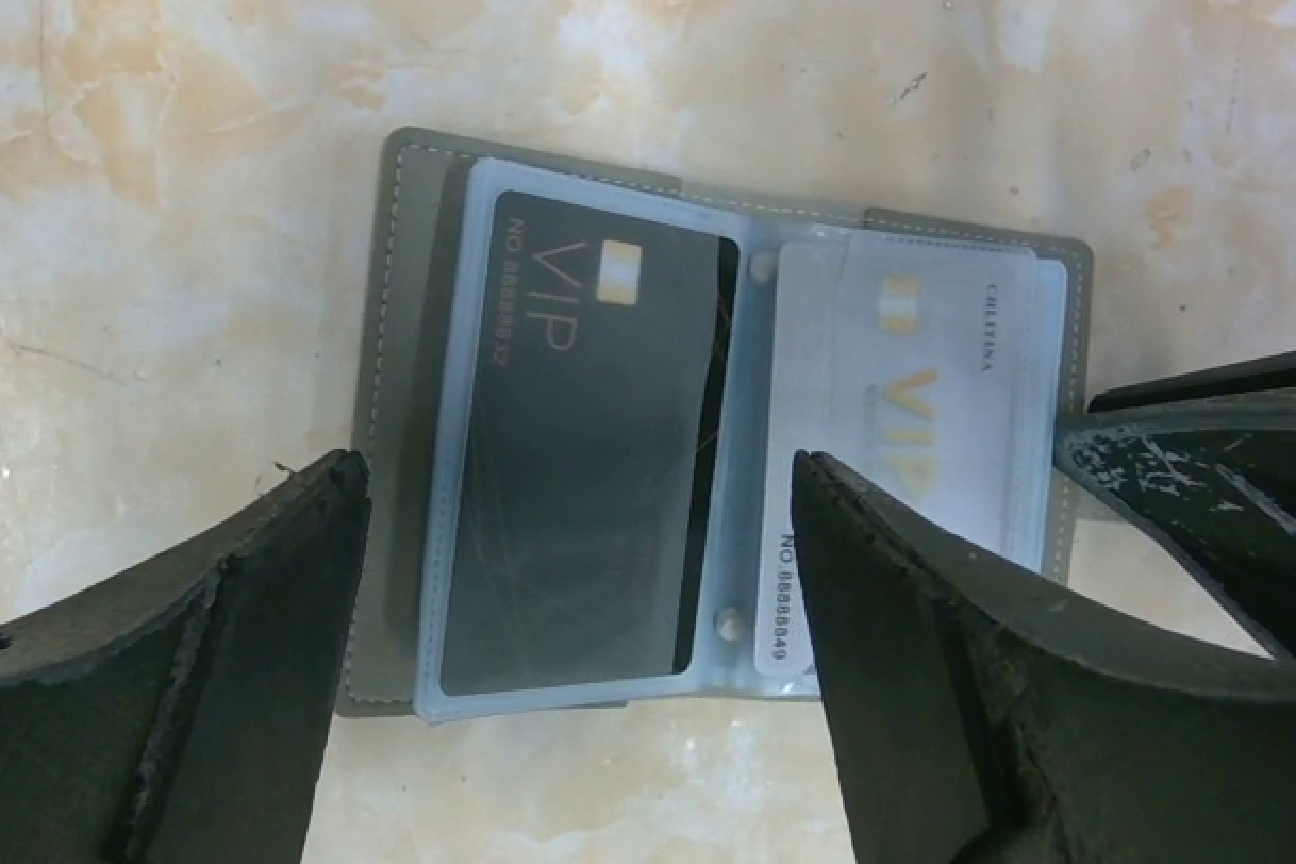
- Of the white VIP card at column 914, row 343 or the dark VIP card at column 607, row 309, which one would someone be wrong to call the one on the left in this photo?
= the white VIP card
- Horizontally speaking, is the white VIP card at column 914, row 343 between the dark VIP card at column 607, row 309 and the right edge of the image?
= yes
